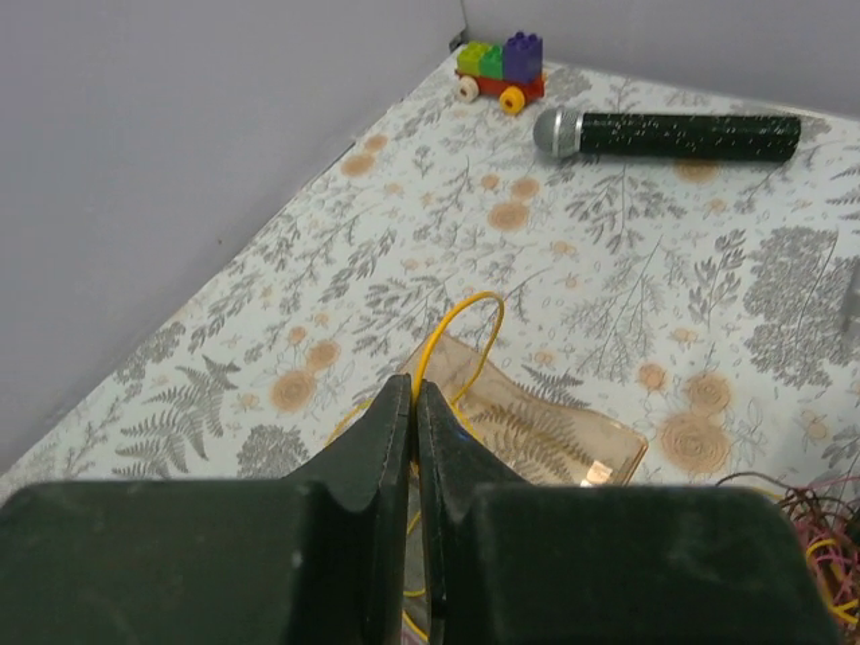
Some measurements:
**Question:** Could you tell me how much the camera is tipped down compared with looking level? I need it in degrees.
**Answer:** Roughly 54 degrees.

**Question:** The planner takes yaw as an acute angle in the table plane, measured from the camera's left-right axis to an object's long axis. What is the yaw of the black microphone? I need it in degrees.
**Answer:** Roughly 13 degrees.

